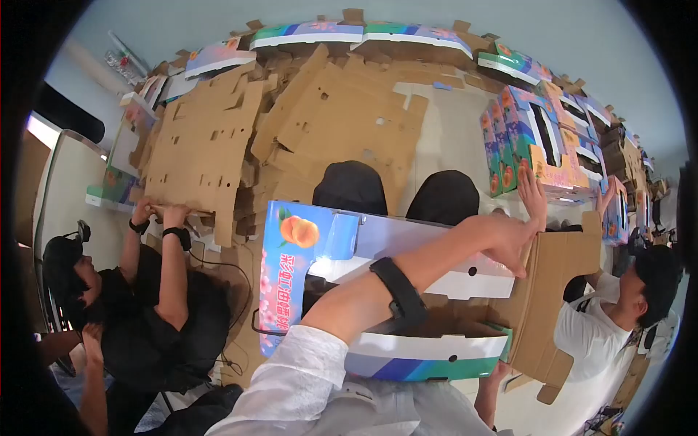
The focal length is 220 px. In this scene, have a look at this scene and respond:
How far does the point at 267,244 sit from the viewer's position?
286 mm

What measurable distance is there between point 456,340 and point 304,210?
280 millimetres

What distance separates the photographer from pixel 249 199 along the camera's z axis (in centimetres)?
74.6

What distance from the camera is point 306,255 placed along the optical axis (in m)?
0.282

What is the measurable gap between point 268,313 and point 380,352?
16.8 cm

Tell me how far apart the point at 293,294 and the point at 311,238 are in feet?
0.273

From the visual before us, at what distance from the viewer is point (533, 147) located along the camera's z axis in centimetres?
52.1

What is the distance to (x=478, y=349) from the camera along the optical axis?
257 mm

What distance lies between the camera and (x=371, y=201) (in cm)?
38.6

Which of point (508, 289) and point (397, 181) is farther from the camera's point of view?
point (397, 181)

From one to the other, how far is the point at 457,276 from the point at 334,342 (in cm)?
19.1

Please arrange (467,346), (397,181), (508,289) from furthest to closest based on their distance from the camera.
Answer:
(397,181)
(508,289)
(467,346)

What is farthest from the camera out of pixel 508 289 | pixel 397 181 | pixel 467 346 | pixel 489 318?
pixel 397 181

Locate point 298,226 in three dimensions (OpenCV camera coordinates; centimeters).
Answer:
(-7.2, 1.1, 28.1)

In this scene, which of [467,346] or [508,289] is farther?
[508,289]

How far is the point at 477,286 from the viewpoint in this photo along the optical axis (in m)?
0.285

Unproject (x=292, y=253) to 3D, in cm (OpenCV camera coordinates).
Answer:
(-8.1, 4.7, 28.3)

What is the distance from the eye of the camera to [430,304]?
36.2cm

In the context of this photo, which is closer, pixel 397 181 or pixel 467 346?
pixel 467 346

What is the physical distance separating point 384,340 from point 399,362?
50 mm

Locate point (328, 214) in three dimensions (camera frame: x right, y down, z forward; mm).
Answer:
(-33, -4, 280)

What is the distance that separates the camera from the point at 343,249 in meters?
0.273

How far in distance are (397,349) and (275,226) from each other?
0.239 metres
